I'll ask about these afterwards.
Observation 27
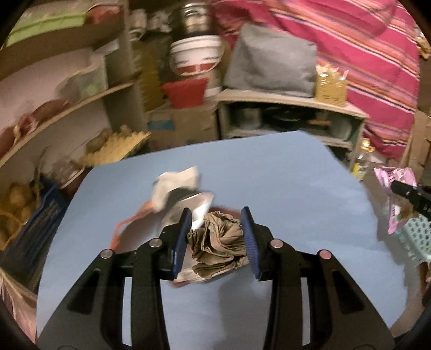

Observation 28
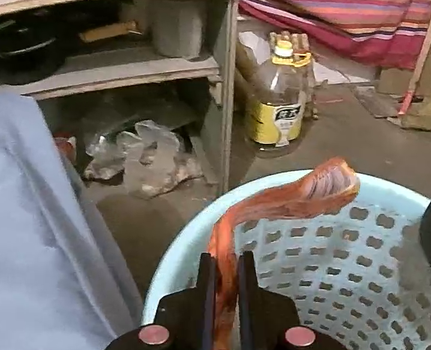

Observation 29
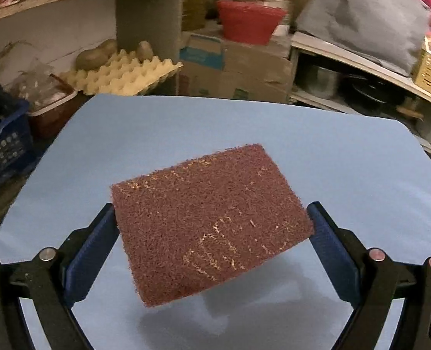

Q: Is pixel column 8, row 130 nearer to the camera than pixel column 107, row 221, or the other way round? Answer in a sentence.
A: Of pixel column 107, row 221 and pixel column 8, row 130, the camera is closer to pixel column 107, row 221.
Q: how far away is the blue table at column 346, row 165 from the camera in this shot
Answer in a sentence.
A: From the viewpoint of this photo, the blue table at column 346, row 165 is 32.3 cm away.
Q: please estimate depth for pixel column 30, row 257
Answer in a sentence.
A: The camera is separated from pixel column 30, row 257 by 18.5 cm.
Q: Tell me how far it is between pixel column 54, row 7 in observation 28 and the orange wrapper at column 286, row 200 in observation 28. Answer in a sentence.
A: The vector from pixel column 54, row 7 in observation 28 to the orange wrapper at column 286, row 200 in observation 28 has a length of 72.9 cm.
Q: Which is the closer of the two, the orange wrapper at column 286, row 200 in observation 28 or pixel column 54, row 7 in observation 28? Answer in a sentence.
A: Looking at the orange wrapper at column 286, row 200 in observation 28 and pixel column 54, row 7 in observation 28, what sits nearer the lens is the orange wrapper at column 286, row 200 in observation 28.
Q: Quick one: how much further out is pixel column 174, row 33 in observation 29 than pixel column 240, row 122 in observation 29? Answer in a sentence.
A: The camera's distance to pixel column 174, row 33 in observation 29 is greater than its distance to pixel column 240, row 122 in observation 29 by 24.6 cm.
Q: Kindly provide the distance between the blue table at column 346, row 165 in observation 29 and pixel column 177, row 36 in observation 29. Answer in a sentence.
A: Measured point to point, the blue table at column 346, row 165 in observation 29 and pixel column 177, row 36 in observation 29 are 58.8 cm apart.
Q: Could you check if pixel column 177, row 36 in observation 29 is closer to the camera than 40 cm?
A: Nope
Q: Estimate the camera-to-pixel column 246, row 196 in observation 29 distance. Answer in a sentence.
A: The estimated depth of pixel column 246, row 196 in observation 29 from the camera is 11.2 cm.
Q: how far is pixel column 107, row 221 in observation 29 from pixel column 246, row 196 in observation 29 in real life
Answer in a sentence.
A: distance from pixel column 246, row 196 in observation 29 to pixel column 107, row 221 in observation 29 is roughly 6.5 cm
